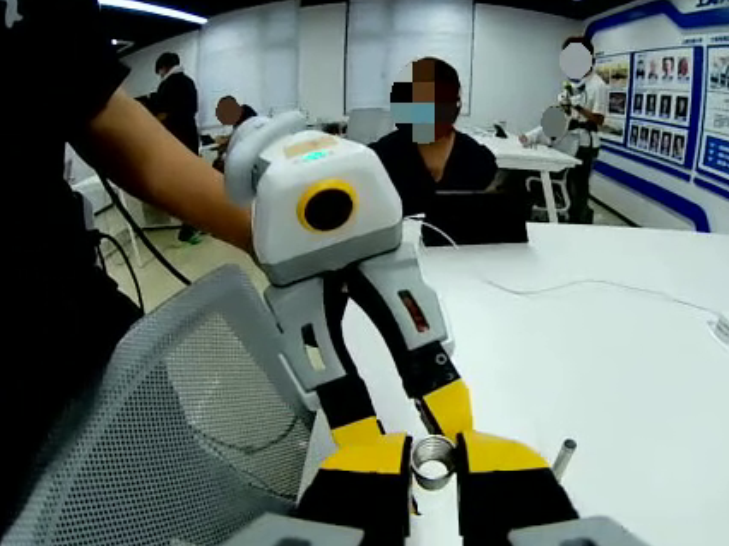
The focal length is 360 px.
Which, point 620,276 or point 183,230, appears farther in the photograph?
point 183,230

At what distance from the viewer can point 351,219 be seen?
17.0cm

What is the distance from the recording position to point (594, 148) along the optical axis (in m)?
2.068

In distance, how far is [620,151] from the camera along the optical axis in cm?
303.2

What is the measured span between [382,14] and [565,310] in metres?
4.783

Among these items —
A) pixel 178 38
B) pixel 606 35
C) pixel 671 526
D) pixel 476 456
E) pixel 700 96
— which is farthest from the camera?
pixel 178 38

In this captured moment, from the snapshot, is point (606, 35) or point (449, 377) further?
point (606, 35)

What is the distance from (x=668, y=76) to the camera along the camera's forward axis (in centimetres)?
194.2

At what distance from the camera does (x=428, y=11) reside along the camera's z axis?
12.211 ft

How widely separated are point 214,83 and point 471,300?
17.512 ft

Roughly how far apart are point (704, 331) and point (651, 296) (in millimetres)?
123

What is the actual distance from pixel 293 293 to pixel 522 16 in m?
5.169

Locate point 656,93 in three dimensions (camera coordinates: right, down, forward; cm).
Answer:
(258.3, -169.5, 218.2)

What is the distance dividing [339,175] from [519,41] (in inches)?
197.66

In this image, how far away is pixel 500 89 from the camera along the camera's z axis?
402.7cm

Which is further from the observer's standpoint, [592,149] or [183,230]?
[183,230]

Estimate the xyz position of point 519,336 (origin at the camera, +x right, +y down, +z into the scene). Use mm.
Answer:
(199, 85, 434)

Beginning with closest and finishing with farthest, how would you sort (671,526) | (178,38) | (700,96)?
(671,526), (700,96), (178,38)

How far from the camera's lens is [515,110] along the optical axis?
4.097 metres

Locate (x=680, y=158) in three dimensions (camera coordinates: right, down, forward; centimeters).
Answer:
(256.5, -97.6, 201.8)

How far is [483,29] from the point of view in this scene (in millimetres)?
3723

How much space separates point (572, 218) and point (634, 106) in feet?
5.947

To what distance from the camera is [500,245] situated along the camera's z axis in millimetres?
709
